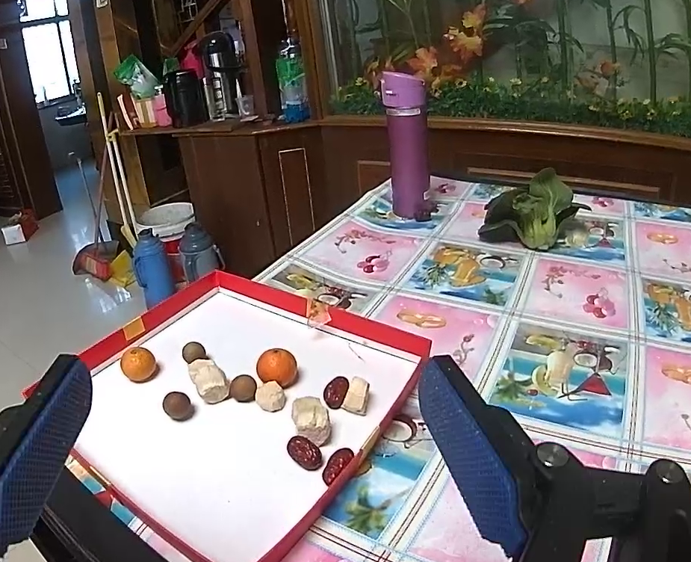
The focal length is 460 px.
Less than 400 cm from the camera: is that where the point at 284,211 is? Yes
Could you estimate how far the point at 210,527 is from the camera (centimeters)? 25.7 cm
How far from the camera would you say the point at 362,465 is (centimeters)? 31.0 cm
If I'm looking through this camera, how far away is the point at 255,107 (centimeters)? 166.7 cm
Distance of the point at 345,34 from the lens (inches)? 56.9 in
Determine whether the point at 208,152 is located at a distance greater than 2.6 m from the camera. No
